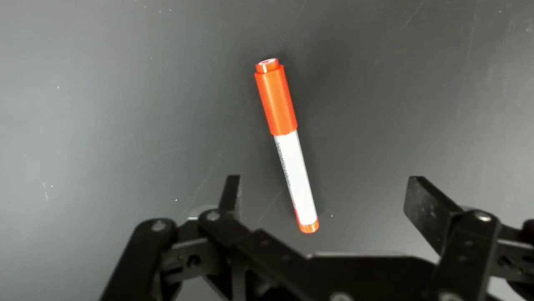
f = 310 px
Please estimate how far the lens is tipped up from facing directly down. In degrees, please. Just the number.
26

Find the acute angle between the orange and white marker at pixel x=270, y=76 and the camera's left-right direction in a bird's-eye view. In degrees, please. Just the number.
75

